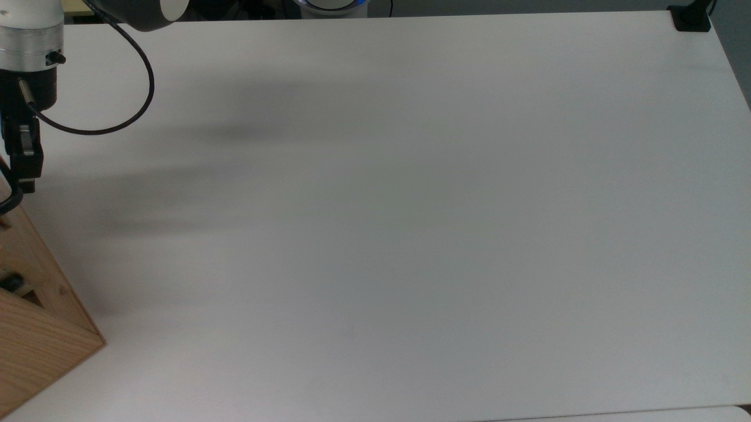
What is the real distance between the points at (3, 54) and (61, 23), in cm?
6.4
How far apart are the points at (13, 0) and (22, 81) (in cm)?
9.6
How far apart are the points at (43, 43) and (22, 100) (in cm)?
7.1
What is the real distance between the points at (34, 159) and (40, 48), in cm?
12.4
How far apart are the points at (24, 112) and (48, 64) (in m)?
0.062
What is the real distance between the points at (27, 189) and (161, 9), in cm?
28.8
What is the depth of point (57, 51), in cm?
55.1
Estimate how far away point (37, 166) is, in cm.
59.5
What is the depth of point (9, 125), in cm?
58.2
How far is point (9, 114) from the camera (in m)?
0.560
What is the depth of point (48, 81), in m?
0.566
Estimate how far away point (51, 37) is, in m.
0.533
